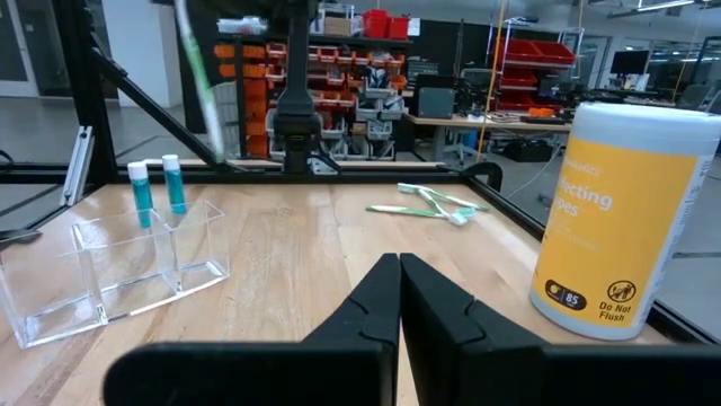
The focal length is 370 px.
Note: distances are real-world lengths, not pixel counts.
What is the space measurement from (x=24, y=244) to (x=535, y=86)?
219.69 inches

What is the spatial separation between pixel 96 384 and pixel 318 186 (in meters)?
0.510

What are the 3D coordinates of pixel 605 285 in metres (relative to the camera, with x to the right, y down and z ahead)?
(0.223, 0.074, 0.327)

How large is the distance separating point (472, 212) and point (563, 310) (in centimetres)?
30.0

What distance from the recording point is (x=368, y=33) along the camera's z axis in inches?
88.65

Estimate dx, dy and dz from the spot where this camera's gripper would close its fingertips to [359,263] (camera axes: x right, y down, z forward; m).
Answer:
(-0.011, 0.056, 0.351)

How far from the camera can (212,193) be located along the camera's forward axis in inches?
26.17

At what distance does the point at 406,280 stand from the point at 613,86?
6319mm

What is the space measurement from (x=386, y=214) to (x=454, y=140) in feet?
14.597

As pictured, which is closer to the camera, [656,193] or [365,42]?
[656,193]

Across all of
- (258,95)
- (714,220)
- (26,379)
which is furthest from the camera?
(714,220)

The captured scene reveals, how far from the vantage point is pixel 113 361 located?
29.2cm

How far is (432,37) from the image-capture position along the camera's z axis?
4940mm

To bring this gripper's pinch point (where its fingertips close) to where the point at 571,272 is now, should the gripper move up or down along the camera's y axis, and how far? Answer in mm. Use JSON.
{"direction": "down", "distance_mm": 46}

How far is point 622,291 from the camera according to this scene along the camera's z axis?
32.4cm

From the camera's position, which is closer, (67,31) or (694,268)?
(67,31)

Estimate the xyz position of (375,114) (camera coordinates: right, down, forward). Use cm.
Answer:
(9.7, -57.9, 232.9)

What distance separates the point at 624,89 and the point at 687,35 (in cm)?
118.7

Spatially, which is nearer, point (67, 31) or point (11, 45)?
point (67, 31)

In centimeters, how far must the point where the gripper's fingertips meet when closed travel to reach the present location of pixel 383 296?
3.5

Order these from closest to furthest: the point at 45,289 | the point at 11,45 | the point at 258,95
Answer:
1. the point at 45,289
2. the point at 258,95
3. the point at 11,45

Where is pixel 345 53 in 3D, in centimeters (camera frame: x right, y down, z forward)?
(-9.7, -95.1, 227.4)

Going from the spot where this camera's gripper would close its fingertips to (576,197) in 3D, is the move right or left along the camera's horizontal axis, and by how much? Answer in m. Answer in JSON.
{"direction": "right", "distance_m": 0.186}

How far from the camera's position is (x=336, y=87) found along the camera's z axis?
236.3 cm

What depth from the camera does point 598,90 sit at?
4748 mm

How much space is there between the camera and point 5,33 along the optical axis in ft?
14.520

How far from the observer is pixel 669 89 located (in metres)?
4.892
